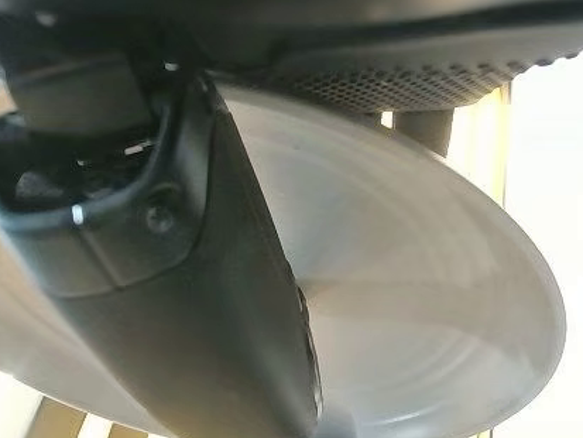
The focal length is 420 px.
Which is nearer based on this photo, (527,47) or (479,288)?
(527,47)

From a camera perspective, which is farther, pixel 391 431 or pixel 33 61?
pixel 391 431

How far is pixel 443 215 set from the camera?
0.096m

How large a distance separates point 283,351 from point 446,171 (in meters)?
0.048

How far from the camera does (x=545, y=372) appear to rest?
12.9 centimetres

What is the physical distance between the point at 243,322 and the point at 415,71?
47 millimetres

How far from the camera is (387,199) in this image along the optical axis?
0.314 feet

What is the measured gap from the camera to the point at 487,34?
6.0 centimetres

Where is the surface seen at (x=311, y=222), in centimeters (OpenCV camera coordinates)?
(0.5, 0.1, 10.5)

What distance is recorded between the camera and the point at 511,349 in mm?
133

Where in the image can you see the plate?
(448, 279)

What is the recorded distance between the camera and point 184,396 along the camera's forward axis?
2.89 inches

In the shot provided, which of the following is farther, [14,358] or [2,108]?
[14,358]

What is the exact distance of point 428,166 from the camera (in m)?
0.085

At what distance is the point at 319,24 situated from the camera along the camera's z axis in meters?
0.057

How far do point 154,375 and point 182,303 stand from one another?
0.018m

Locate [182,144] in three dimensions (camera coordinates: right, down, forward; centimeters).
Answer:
(-1.3, -0.9, 5.5)
